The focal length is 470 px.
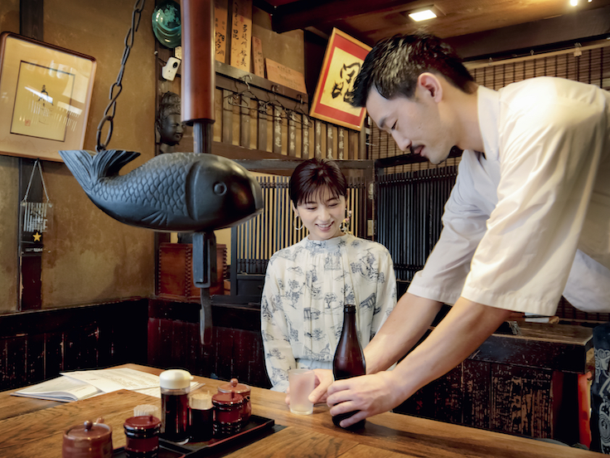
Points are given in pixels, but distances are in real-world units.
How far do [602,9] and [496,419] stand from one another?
4051mm

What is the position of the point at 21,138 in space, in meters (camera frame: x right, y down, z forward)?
(-1.69, -0.54, 2.85)

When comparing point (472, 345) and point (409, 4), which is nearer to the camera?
point (472, 345)

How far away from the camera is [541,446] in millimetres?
1049

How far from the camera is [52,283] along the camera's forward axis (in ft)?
10.2

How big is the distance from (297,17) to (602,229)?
402 centimetres

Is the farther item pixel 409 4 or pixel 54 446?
pixel 409 4

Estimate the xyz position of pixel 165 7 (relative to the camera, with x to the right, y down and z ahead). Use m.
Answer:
(-1.05, -1.66, 3.55)

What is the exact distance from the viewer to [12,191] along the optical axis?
2908 mm

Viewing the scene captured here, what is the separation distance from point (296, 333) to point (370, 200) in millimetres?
1297

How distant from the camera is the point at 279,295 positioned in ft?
8.08

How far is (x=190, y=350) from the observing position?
3554 millimetres

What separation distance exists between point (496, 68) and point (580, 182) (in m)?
4.60

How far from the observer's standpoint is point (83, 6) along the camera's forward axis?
10.5 feet

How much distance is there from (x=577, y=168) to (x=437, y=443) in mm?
684

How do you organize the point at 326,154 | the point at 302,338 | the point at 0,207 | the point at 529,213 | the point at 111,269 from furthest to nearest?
the point at 326,154
the point at 111,269
the point at 0,207
the point at 302,338
the point at 529,213

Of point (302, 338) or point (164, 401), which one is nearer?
point (164, 401)

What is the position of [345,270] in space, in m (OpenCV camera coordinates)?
(0.21, 0.22, 2.45)

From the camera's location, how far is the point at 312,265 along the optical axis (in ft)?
8.23

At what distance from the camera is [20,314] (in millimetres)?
2883

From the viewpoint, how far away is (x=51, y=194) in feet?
10.2

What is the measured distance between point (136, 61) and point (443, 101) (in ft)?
9.53

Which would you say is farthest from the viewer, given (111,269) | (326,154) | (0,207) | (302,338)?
(326,154)
